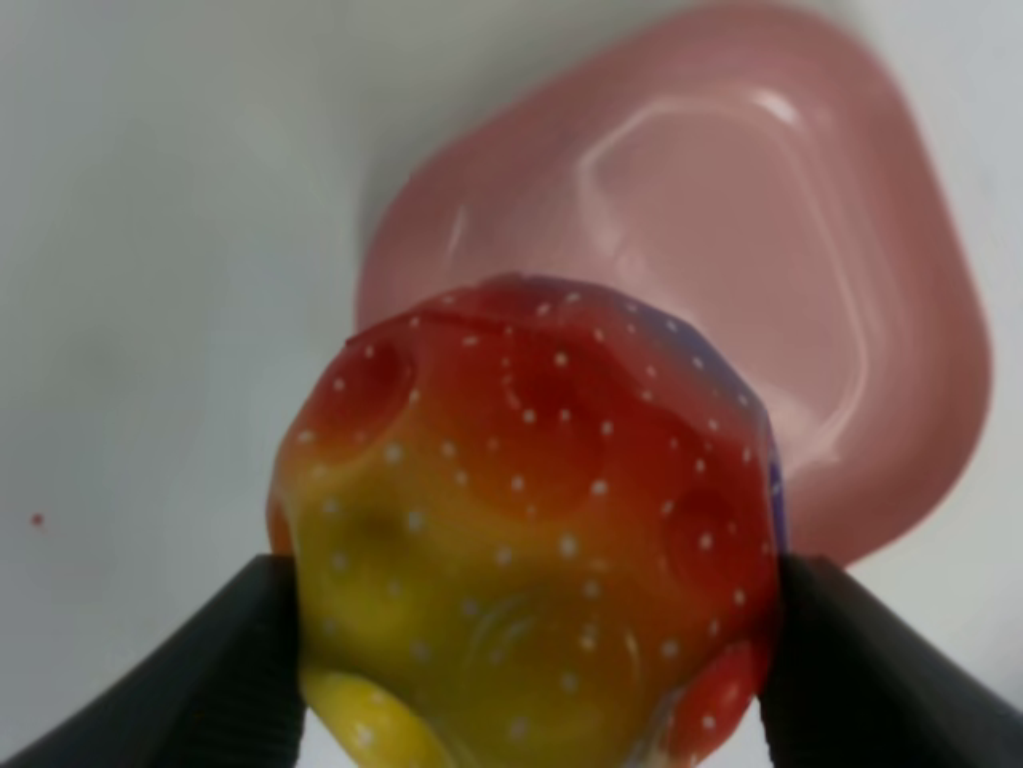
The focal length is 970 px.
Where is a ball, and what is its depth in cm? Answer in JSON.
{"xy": [528, 528], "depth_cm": 10.0}
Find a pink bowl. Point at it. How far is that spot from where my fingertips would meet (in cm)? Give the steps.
Where the fingertips would meet: pixel (535, 627), depth ≈ 12.0 cm
Pink bowl: pixel (831, 239), depth ≈ 23.5 cm
Forward = object depth − fingertip depth = 23.5 − 12.0 = 11.5 cm
Right of the fingertips ≈ 7.3 cm
Down from the fingertips ≈ -6.5 cm
Distance = √(forward² + right² + down²) = √(11.5² + 7.3² + (-6.5)²) = 15.1 cm
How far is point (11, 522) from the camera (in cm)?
23.8
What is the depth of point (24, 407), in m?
0.232
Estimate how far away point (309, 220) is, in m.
0.225
